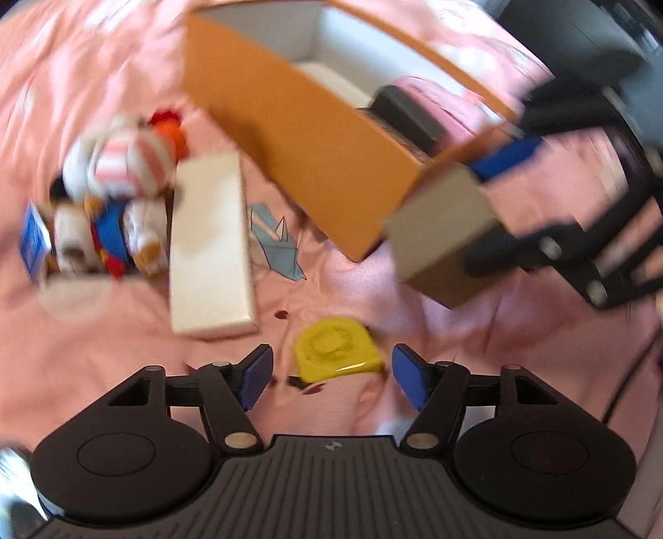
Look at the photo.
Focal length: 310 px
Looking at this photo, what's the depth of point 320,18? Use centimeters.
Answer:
33
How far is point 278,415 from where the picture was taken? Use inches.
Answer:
6
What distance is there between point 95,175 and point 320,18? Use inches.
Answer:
15
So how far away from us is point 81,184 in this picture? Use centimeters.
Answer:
17
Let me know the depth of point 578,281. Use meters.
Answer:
0.09
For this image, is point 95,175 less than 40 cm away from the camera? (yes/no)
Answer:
Yes.
